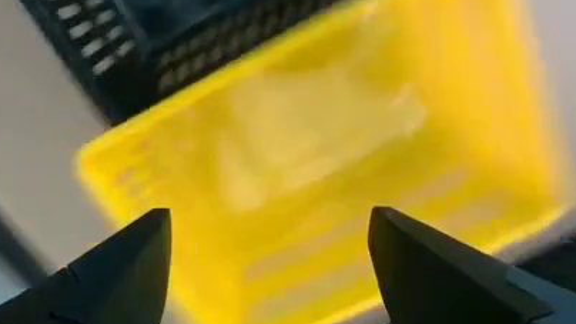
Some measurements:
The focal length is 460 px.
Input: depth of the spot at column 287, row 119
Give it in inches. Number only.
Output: 8.7
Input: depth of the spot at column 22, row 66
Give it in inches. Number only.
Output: 7.7
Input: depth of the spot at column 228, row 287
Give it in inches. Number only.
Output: 9.3
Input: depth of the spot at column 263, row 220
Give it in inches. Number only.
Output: 9.5
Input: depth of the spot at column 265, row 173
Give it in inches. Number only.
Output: 9.1
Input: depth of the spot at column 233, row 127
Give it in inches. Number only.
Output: 8.6
